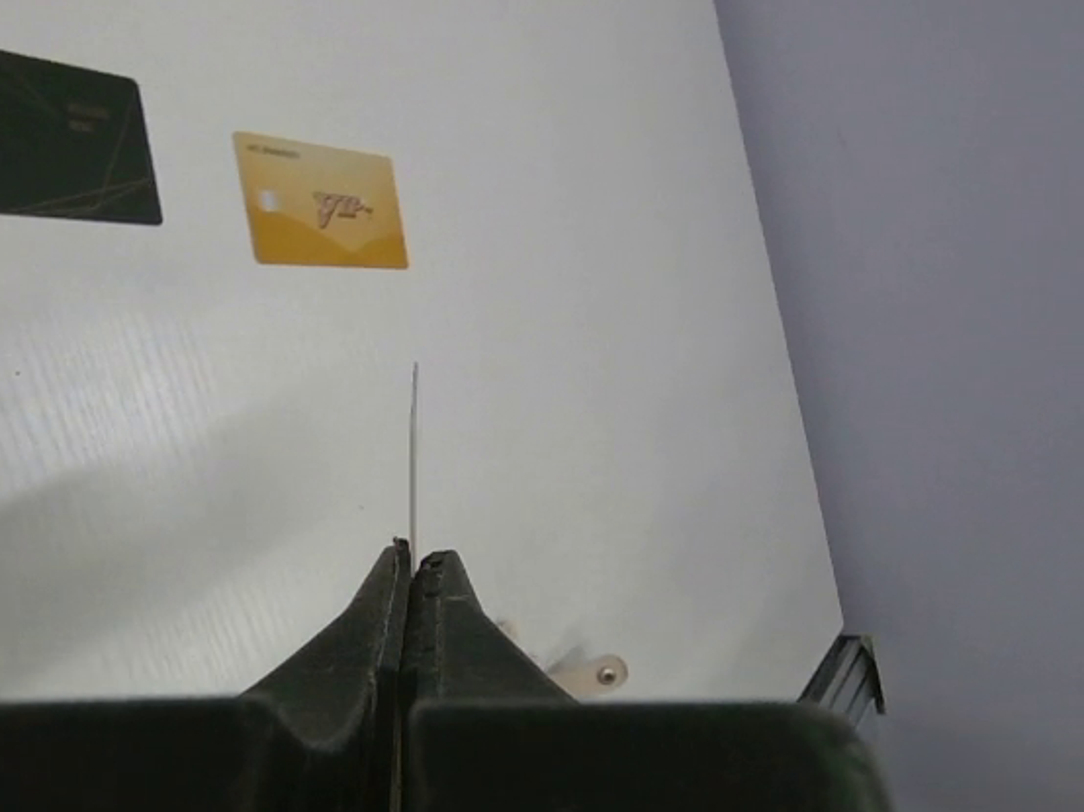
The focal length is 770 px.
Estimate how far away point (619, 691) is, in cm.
46.6
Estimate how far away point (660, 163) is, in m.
0.566
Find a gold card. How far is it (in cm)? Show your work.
Position in the image: (321, 204)
Endpoints: (317, 265), (322, 146)
Apparent size = sqrt((322 - 317)^2 + (265 - 146)^2) = 119 px
True size ≈ 5.4 cm
Depth = focal length * true size / apparent size = 770 * 5.4 / 119 = 34.9 cm
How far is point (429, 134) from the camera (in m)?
0.387
